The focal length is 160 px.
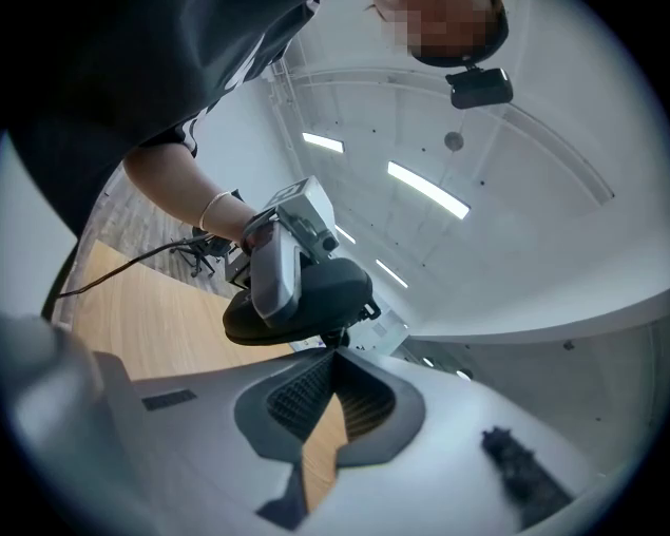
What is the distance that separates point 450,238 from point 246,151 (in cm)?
500.5

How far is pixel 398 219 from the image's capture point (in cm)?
378.5

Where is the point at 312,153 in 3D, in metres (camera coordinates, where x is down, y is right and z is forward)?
(-3.358, -0.660, 4.052)

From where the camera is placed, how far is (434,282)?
4119 millimetres

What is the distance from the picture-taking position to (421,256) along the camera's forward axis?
12.922 ft

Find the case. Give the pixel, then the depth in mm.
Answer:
[326, 294], 110 mm

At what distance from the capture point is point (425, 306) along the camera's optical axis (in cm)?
483.2

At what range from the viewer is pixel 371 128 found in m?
2.402

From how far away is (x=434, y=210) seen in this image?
2720mm

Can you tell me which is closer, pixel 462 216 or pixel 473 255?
pixel 462 216

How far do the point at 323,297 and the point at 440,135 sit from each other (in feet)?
9.521

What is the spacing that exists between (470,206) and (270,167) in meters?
4.471

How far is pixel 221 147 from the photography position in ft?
8.451

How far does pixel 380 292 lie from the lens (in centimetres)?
532.2

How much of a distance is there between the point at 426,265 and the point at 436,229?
1267mm

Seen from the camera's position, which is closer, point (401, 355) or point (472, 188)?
point (472, 188)

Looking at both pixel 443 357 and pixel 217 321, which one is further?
pixel 443 357

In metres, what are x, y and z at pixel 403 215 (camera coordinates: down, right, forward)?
(-1.256, 1.643, 3.532)
